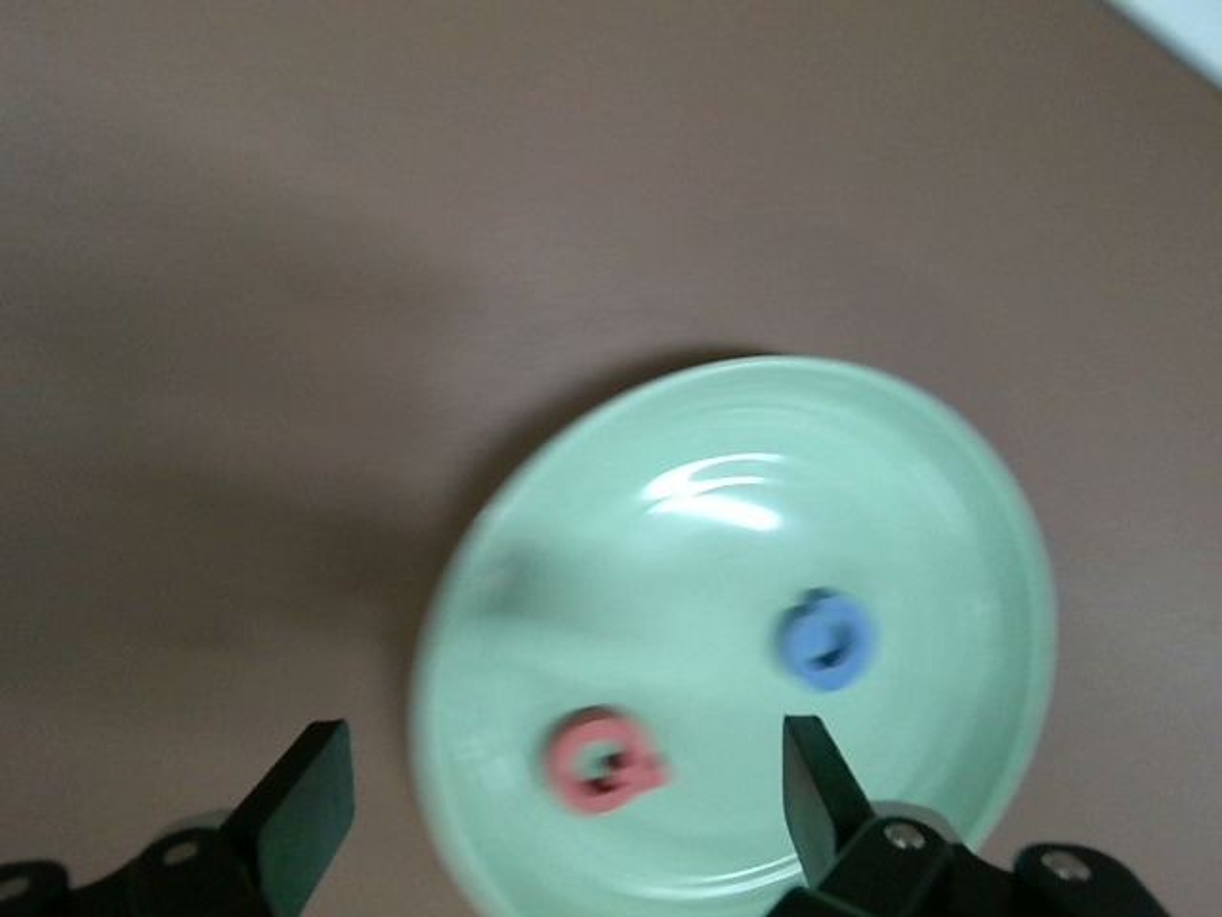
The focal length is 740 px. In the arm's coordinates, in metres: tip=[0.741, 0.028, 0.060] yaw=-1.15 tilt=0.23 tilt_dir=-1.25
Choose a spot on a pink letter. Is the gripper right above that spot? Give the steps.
Pink letter: pixel (606, 759)
Where the gripper would land: (534, 640)
Error right in the image ≈ 0.022 m
Error up in the image ≈ -0.042 m
Image right, in the arm's axes = (cos(yaw), sin(yaw)) = (cos(-1.15), sin(-1.15)) = (0.408, -0.913)
Image up, in the arm's axes = (-sin(yaw), cos(yaw)) = (0.913, 0.408)
Move = error right × image right + error up × image up = 0.022 × (0.408, -0.913) + (-0.042) × (0.913, 0.408) = (-0.029, -0.037) m
Target = tip + move = (0.741, 0.028) + (-0.029, -0.037) = (0.712, -0.009) m
Length of the move = √((-0.029)² + (-0.037)²) = 0.047 m
Lined up (within 0.02 m)? 0.047 ≥ 0.02, so no
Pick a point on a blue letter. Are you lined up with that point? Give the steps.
Blue letter: pixel (825, 640)
Where the gripper would land: (534, 640)
Error right in the image ≈ 0.096 m
Error up in the image ≈ -0.012 m
Image right, in the arm's axes = (cos(yaw), sin(yaw)) = (cos(-1.15), sin(-1.15)) = (0.408, -0.913)
Image up, in the arm's axes = (-sin(yaw), cos(yaw)) = (0.913, 0.408)
Move = error right × image right + error up × image up = 0.096 × (0.408, -0.913) + (-0.012) × (0.913, 0.408) = (0.028, -0.093) m
Target = tip + move = (0.741, 0.028) + (0.028, -0.093) = (0.769, -0.065) m
Length of the move = √(0.028² + (-0.093)²) = 0.097 m
Lined up (within 0.02 m)? 0.097 ≥ 0.02, so no
